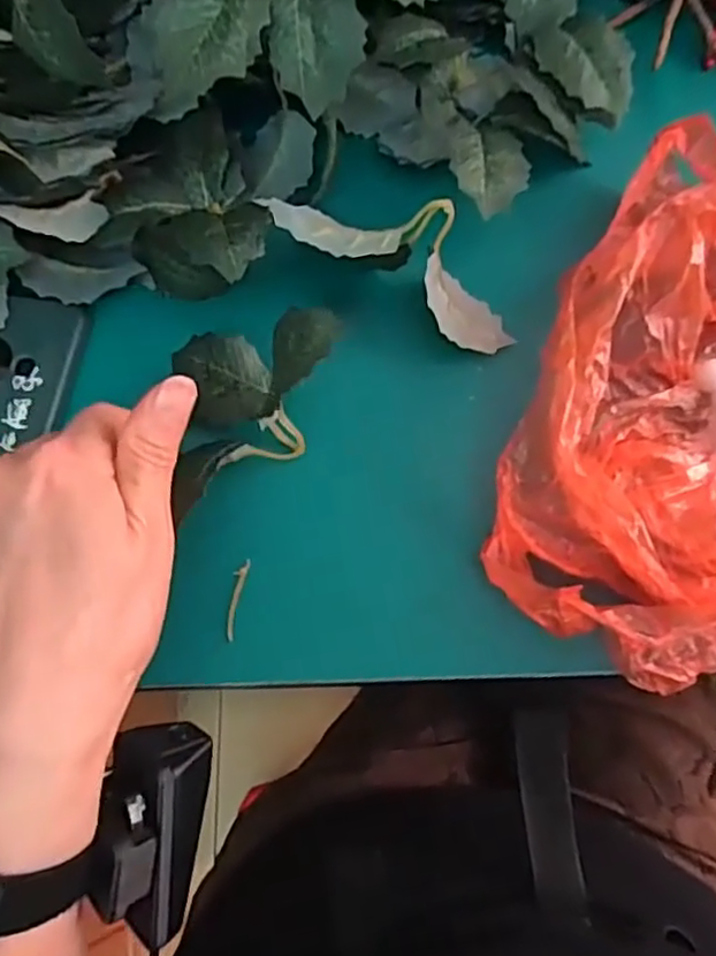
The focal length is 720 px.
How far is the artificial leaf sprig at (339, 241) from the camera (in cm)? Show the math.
Edges: (260, 198), (497, 352)
Physical size: about 12.4 cm
Apparent size = sqrt((497 - 260)^2 + (352 - 198)^2) = 283 px
Depth = focal length * physical size / apparent size = 720 * 12.4 / 283 = 31.5 cm
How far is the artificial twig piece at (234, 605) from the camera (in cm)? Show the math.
Edges: (247, 560), (228, 641)
Physical size: about 3.5 cm
Apparent size = sqrt((247 - 228)^2 + (641 - 560)^2) = 83 px
Depth = focal length * physical size / apparent size = 720 * 3.5 / 83 = 30.4 cm
